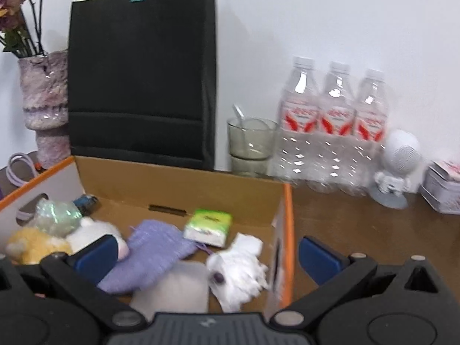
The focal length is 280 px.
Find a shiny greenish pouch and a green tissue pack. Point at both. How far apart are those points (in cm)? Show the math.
Shiny greenish pouch: pixel (57, 213), depth ~ 30.2 cm
Green tissue pack: pixel (208, 226), depth ~ 32.7 cm
Offset in the image plane ~ 18.6 cm
Depth offset = 32.7 - 30.2 = 2.5 cm
Total distance = sqrt(offset in the image plane**2 + depth offset**2) = sqrt(18.6**2 + 2.5**2) = 18.8 cm
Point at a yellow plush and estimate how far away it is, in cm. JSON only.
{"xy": [29, 244], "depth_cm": 23.4}
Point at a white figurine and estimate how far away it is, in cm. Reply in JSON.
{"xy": [396, 164], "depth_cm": 40.6}
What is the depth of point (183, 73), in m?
0.380
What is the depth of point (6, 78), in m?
0.597
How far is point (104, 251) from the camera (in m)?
0.111
